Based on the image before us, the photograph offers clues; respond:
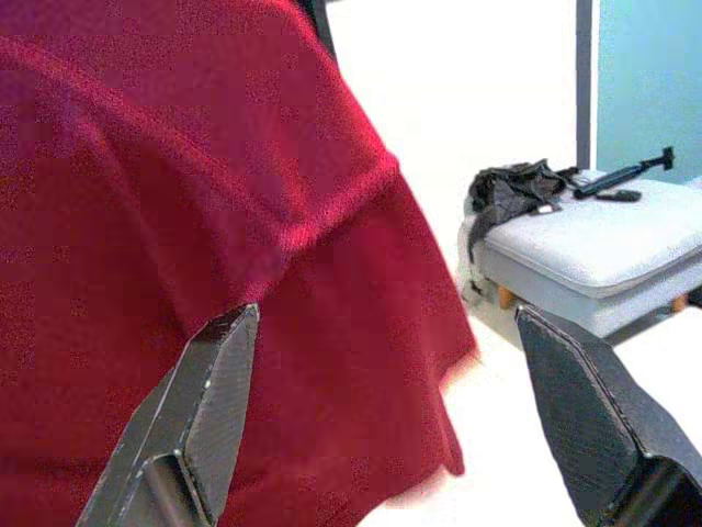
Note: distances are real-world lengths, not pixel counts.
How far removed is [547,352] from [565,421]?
0.048ft

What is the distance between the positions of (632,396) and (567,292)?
3.368 feet

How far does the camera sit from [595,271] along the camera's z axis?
3.085 feet

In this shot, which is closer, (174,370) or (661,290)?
(174,370)

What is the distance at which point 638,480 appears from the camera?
0.223 feet

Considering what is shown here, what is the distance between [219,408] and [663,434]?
73 millimetres

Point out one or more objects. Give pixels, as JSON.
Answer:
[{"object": "grey cushioned bench", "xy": [597, 247]}]

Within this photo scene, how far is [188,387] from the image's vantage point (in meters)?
0.078

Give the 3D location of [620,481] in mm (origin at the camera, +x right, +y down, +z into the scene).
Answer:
(43, 36, 71)

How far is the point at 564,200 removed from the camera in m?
1.152

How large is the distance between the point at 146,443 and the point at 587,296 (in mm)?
1052

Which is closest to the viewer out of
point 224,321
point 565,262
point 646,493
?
point 646,493

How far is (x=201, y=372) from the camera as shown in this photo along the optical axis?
8.1 cm

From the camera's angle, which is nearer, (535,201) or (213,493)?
(213,493)

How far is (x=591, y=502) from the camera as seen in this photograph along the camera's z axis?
7.9 cm

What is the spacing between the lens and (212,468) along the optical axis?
2.99 inches

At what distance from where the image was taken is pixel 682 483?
6.7 cm

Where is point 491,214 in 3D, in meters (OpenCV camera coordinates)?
(0.357, -0.109, 1.131)
